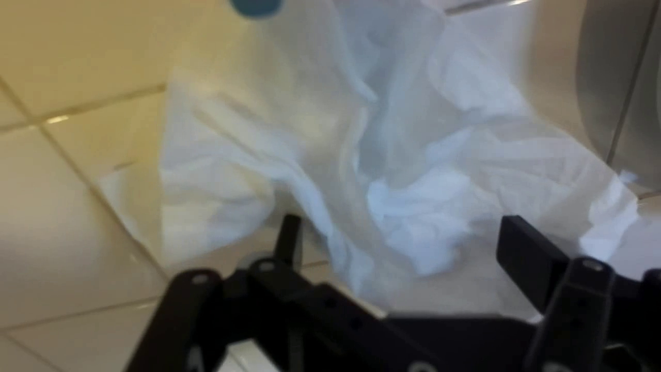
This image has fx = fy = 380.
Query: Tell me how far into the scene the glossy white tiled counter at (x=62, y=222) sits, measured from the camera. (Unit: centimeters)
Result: 17.1 cm.
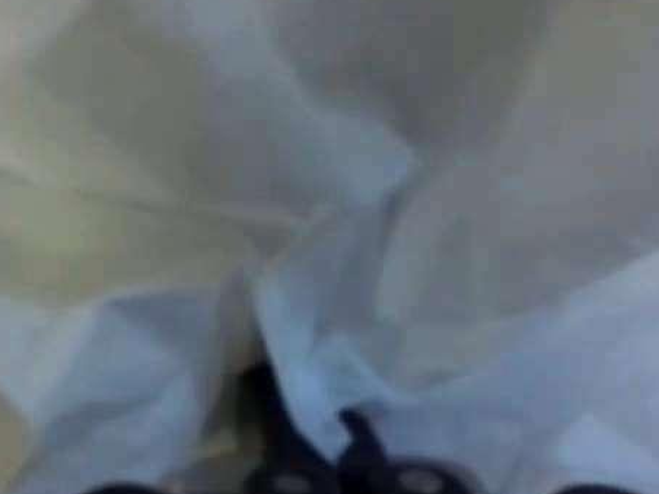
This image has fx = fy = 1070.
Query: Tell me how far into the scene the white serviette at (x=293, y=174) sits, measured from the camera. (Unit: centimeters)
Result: 14.5 cm.
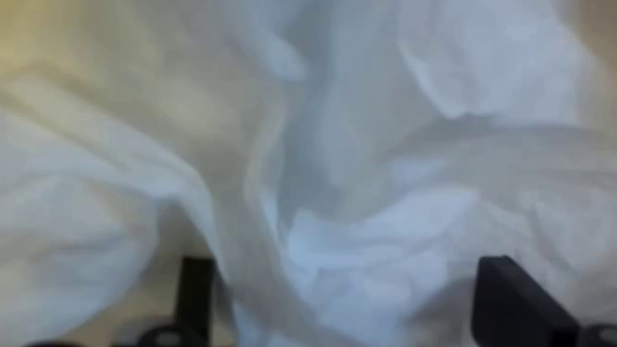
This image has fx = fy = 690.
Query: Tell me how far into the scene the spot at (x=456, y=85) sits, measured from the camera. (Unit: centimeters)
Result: 14.5 cm.
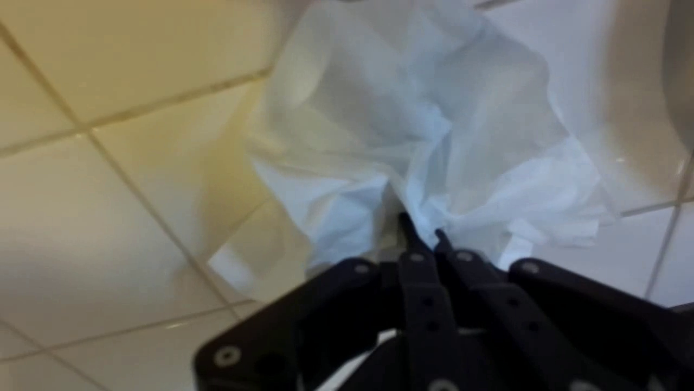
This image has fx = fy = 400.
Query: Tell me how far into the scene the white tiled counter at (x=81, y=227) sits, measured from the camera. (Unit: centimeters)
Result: 16.8 cm.
